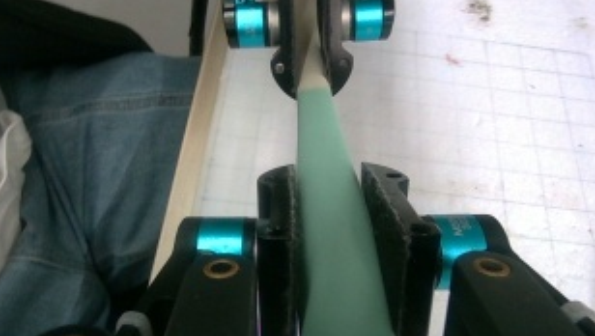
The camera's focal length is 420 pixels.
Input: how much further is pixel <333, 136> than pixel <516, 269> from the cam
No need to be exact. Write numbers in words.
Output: Four centimetres
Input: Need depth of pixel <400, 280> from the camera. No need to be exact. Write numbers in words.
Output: Seven centimetres
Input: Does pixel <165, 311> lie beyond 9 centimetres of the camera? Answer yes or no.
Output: No
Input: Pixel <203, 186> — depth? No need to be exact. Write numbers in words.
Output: Twenty-three centimetres
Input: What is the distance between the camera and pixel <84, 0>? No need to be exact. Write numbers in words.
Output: One hundred eighteen centimetres
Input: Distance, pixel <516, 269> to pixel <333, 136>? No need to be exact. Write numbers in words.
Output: Five centimetres
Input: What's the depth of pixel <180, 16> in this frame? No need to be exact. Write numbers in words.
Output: One hundred seventeen centimetres
